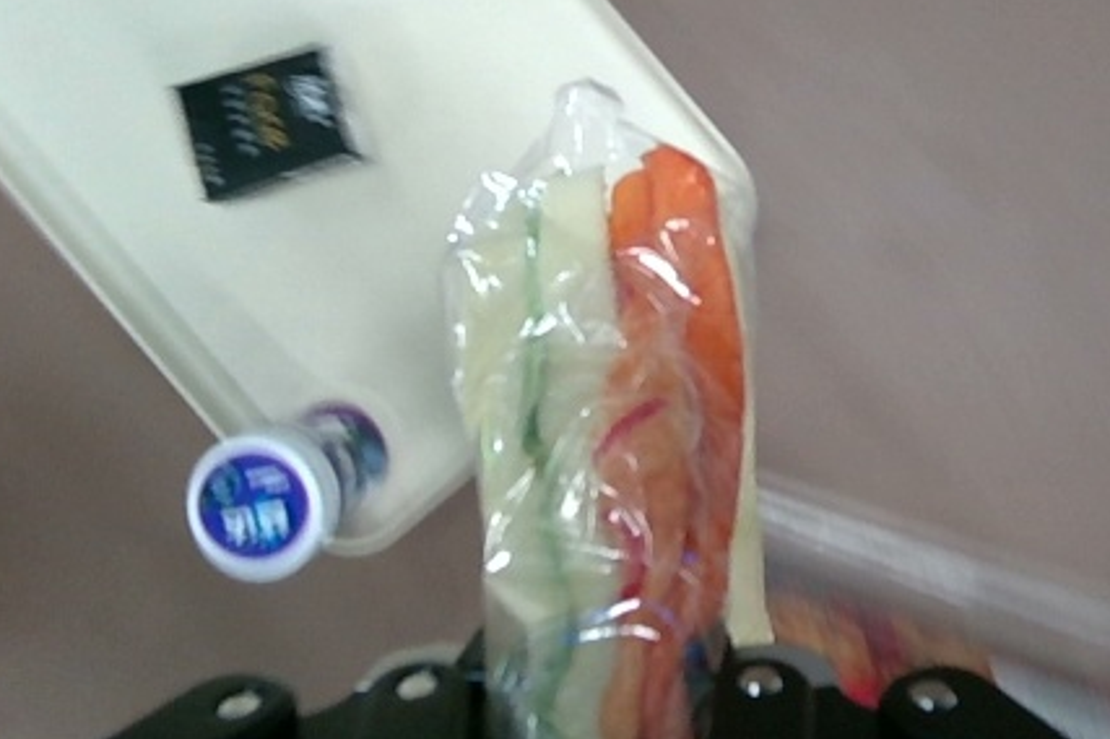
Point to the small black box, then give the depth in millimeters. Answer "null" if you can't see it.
(271, 123), 441 millimeters

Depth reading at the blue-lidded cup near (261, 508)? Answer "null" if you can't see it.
Roughly 388 millimeters.

